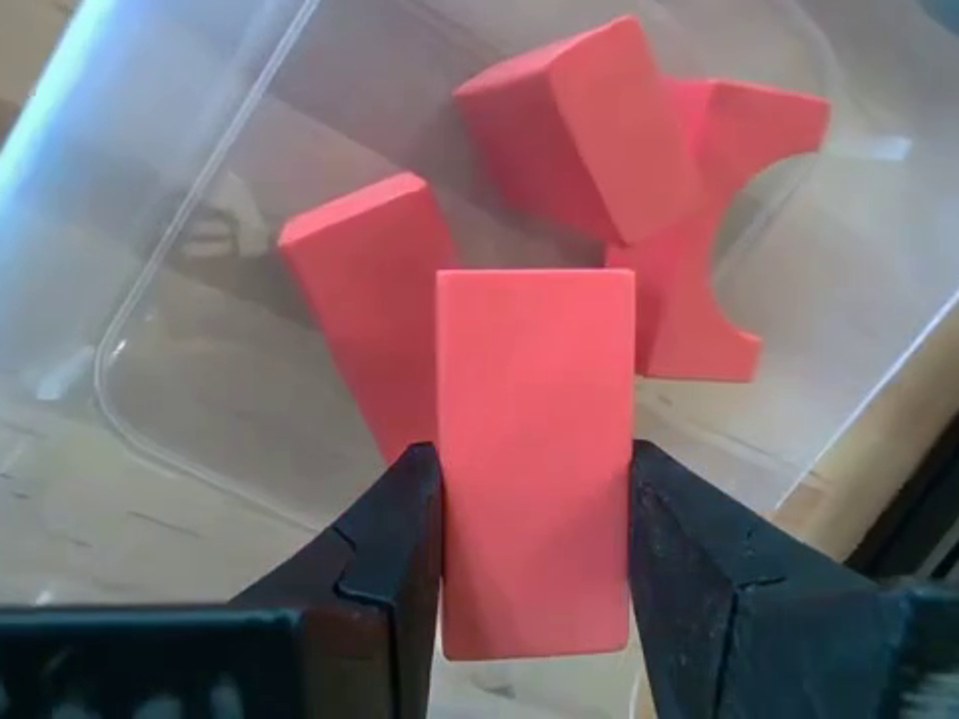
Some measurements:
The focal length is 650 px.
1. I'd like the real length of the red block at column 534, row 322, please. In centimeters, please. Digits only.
5.9
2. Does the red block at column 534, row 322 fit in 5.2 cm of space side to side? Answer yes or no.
yes
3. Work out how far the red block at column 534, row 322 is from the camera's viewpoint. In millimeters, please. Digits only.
95
